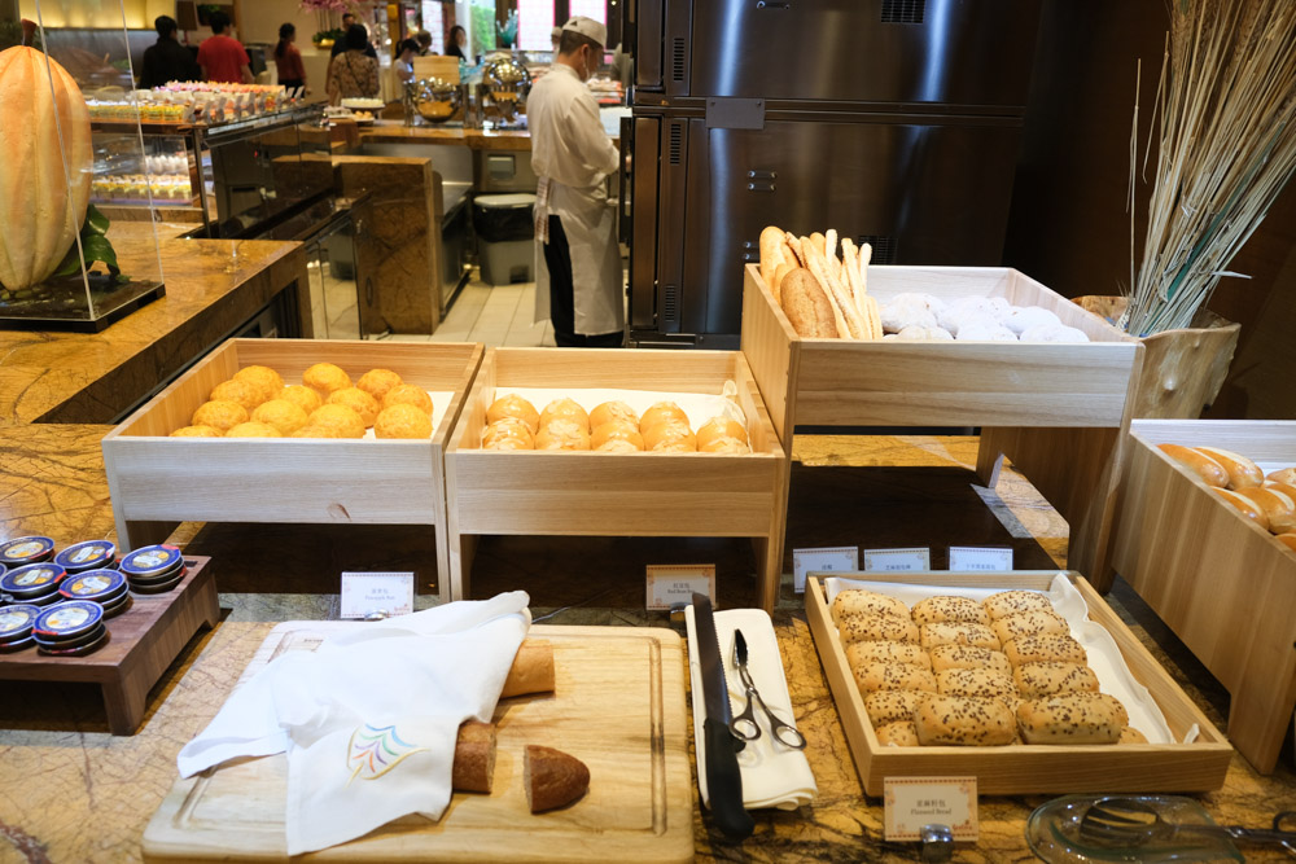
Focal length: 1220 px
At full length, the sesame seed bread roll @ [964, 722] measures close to 0.11 metres.
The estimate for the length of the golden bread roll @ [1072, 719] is 0.12 metres.
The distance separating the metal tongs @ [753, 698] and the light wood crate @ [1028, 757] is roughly 0.30 metres.
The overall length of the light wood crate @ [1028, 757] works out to 0.44 metres.
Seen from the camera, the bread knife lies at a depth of 1.30 metres.
